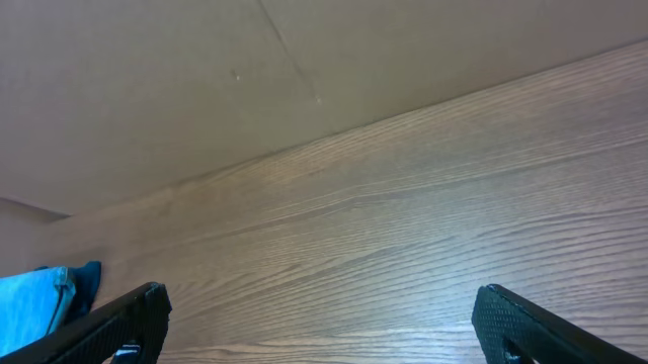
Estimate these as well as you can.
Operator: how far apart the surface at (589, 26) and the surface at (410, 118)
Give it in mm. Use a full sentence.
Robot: The surface at (410, 118) lies at a distance from the surface at (589, 26) of about 296 millimeters.
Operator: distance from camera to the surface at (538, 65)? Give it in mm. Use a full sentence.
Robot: The camera sees the surface at (538, 65) at a depth of 553 millimeters.
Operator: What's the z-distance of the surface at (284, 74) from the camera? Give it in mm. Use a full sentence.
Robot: In camera coordinates, the surface at (284, 74) has a depth of 548 millimeters.
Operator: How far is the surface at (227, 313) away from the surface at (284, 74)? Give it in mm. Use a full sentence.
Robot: The surface at (284, 74) lies at a distance from the surface at (227, 313) of about 436 millimeters.
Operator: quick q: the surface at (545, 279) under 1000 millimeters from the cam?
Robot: Yes.
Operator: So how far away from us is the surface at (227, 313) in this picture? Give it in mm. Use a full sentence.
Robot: The surface at (227, 313) lies at roughly 594 millimeters from the camera.
